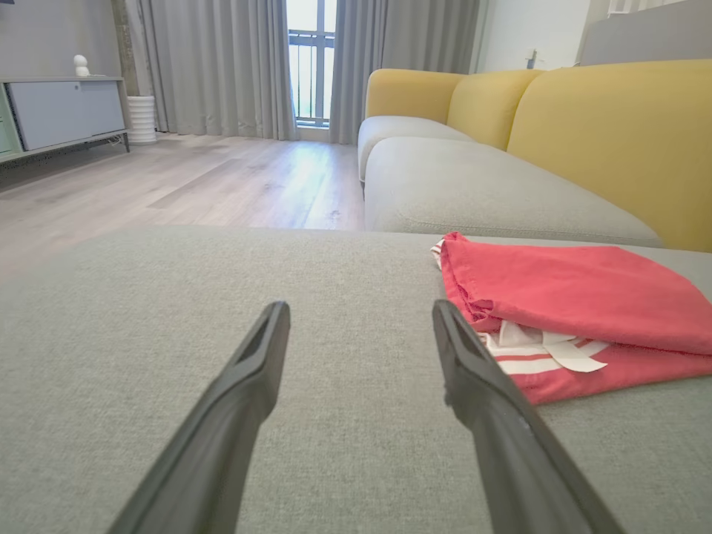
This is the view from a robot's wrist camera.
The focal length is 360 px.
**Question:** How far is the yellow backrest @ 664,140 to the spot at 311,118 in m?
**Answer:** 3.407 m

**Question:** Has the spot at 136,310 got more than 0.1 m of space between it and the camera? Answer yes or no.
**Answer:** Yes

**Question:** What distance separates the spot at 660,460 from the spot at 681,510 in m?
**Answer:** 0.027 m

